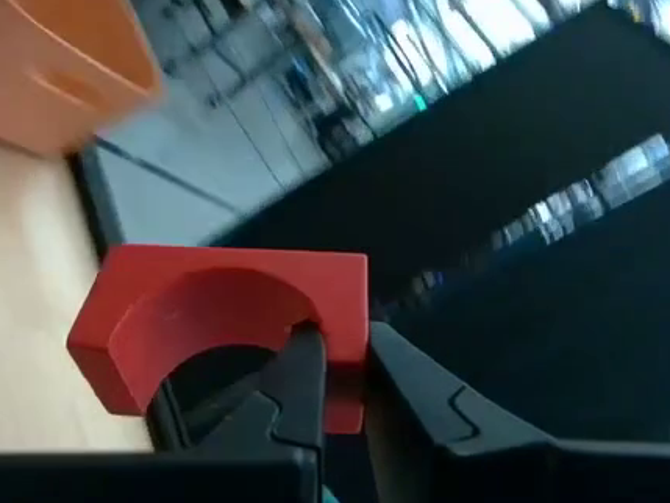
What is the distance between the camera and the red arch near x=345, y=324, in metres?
I'd estimate 0.100 m.
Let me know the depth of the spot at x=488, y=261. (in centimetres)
It's roughly 124.9 cm from the lens.
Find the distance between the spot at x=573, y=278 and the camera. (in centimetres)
The spot at x=573, y=278 sits about 117.6 cm away.
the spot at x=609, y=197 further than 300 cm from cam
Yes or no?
No
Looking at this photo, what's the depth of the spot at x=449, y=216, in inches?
Estimated at 51.7 in.
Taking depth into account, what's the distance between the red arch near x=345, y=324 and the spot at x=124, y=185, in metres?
Roughly 2.268 m.
